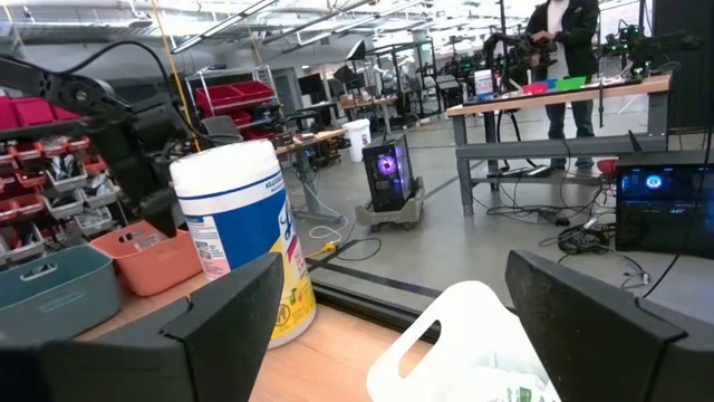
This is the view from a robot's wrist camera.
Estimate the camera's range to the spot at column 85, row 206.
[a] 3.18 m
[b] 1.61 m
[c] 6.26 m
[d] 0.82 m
[b] 1.61 m
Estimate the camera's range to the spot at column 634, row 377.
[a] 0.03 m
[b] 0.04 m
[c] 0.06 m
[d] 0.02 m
[c] 0.06 m
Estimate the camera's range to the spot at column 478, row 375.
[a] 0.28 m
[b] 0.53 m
[a] 0.28 m
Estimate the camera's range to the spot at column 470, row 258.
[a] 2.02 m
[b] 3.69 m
[a] 2.02 m
